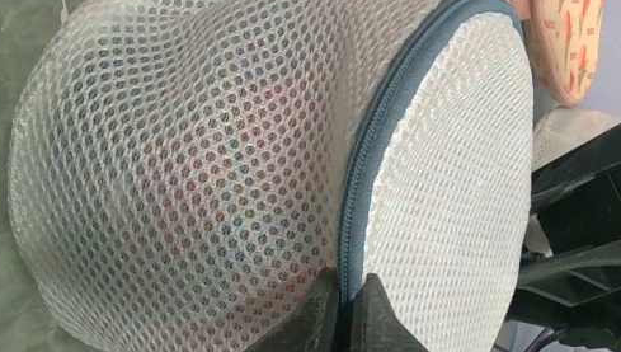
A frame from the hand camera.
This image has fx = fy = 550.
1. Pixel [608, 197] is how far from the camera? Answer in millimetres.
The depth is 266 millimetres.
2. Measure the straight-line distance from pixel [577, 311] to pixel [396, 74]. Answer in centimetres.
It comes to 38.4 centimetres.
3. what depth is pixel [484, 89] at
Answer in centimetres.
It's 17.0 centimetres away.
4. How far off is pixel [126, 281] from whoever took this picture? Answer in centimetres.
It's about 17.2 centimetres away.
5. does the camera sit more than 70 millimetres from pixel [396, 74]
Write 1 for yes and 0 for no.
1
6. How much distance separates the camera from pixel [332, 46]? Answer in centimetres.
I'd estimate 14.9 centimetres.
